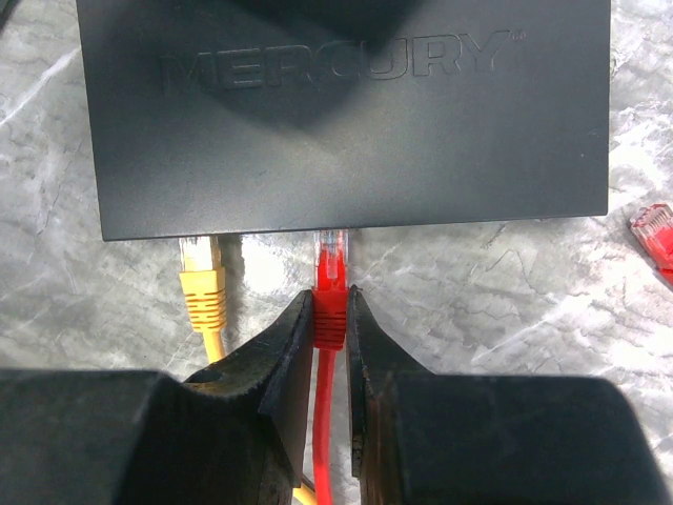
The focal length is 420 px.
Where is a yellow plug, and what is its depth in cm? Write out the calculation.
Location: (202, 276)
Edge pixels: (186, 300), (224, 299)
Size in the image = sqrt((224 - 186)**2 + (300 - 299)**2) = 38 px
Real size ~ 1.3 cm
Distance = focal length * real size / size in the image = 420 * 1.3 / 38 = 14.4 cm
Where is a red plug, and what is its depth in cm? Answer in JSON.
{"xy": [653, 221], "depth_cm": 14.5}
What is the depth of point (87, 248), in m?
0.160
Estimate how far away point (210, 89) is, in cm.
12.5
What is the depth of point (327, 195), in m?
0.127
